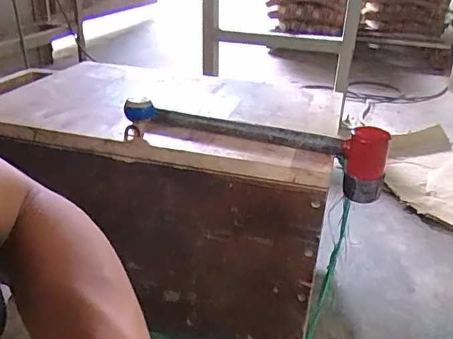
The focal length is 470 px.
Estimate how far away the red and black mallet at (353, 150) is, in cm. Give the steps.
Opposite edges: (125, 116), (386, 160)
Real span ≈ 32.8 cm
Apparent span = √((386 - 125)² + (160 - 116)²) = 265 px
Distance = focal length × real span / apparent span = 470 × 32.8 / 265 = 58.2 cm
